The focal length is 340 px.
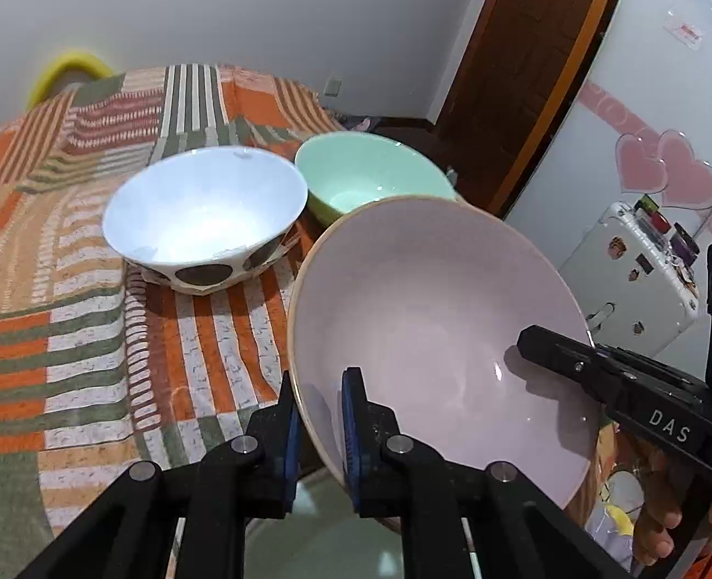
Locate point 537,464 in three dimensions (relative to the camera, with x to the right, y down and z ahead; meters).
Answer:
(0.086, 0.080, 0.125)

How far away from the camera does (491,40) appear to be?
148.1 cm

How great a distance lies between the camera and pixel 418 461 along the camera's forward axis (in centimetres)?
7.0

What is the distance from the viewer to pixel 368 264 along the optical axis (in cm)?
15.4

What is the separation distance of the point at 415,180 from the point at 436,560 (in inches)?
12.42

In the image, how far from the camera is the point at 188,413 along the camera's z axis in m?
0.153

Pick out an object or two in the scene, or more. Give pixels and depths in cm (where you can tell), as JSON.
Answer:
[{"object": "wooden door", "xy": [534, 48], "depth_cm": 128.5}, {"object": "mint green bowl", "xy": [369, 180], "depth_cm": 32.4}, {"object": "wide pale pink bowl", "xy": [435, 323], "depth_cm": 17.6}, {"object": "pale green plate", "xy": [325, 570], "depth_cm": 13.7}, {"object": "white suitcase", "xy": [639, 290]}]

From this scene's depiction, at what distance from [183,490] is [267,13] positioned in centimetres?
157.5

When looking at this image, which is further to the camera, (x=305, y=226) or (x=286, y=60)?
(x=286, y=60)

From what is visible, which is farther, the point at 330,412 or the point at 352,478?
the point at 330,412

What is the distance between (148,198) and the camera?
212 mm

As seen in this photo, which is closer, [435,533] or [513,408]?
[435,533]

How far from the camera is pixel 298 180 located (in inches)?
8.74

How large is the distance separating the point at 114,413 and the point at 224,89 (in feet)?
1.821

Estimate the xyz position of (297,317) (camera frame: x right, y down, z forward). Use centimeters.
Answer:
(-2.0, 0.9, 11.3)

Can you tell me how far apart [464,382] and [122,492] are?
6.17 inches

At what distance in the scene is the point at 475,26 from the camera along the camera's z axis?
1515 mm

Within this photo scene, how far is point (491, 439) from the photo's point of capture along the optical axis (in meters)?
0.147
